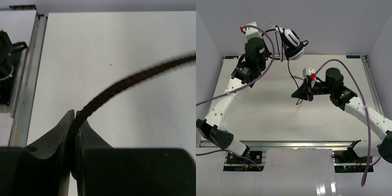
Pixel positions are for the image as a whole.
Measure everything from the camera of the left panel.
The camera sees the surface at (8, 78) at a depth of 49.9 cm.
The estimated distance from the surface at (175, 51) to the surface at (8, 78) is 49.2 cm.
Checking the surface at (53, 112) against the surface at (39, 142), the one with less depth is the surface at (39, 142).
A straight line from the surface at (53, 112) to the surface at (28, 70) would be 16.8 cm long.
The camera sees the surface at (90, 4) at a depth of 68.3 cm.
